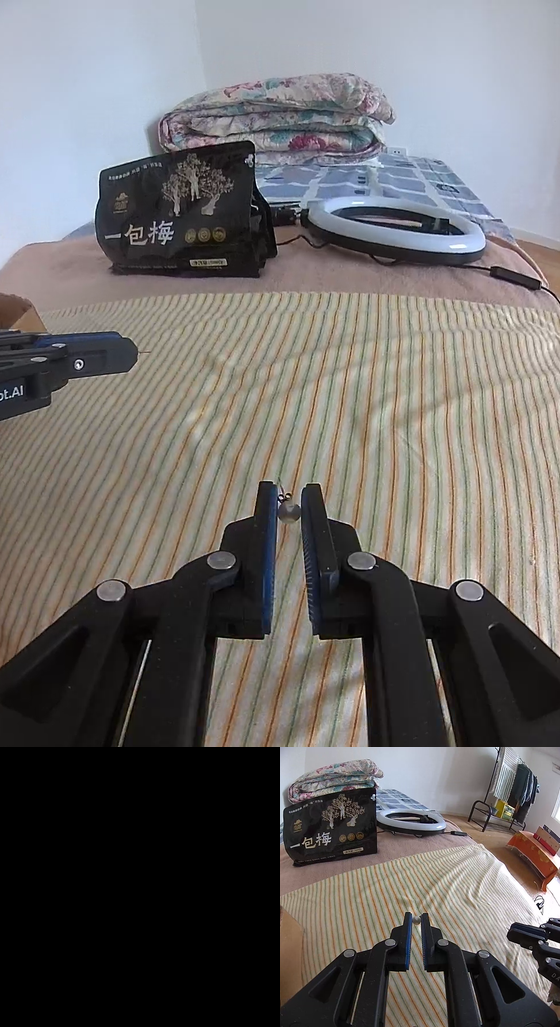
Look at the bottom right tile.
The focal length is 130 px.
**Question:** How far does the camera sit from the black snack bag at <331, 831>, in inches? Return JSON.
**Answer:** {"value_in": 8.5}

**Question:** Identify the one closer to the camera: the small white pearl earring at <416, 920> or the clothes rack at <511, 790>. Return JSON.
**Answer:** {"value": "small white pearl earring"}

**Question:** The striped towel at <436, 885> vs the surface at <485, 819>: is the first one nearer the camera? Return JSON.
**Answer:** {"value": true}

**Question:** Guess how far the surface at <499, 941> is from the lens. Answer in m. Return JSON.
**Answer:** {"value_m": 0.191}

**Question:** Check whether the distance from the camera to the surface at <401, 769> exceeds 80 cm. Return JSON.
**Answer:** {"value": true}

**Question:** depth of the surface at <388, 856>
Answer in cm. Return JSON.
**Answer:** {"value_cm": 29.2}

